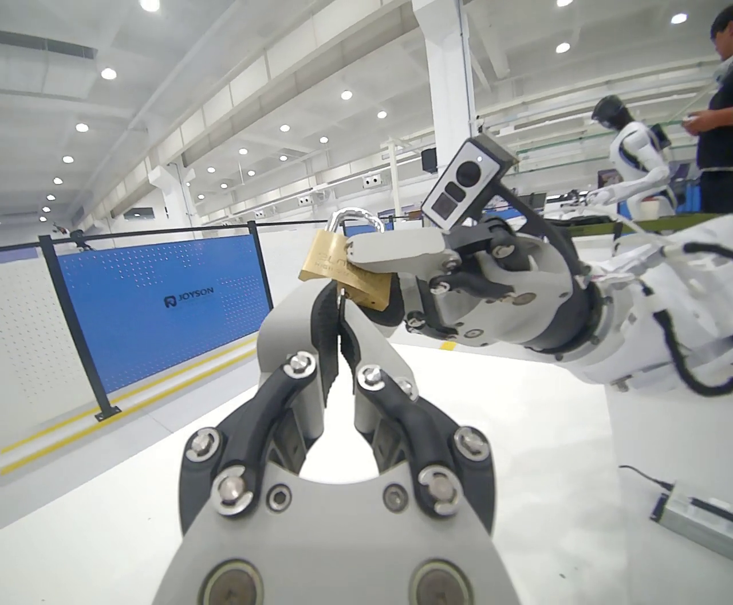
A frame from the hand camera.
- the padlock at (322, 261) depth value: 13 centimeters
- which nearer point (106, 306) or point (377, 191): point (106, 306)
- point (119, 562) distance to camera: 26 centimeters
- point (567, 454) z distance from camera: 32 centimeters
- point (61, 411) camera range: 151 centimeters
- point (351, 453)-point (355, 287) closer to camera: point (355, 287)
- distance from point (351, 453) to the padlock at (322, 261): 34 centimeters
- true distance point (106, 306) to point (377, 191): 558 centimeters
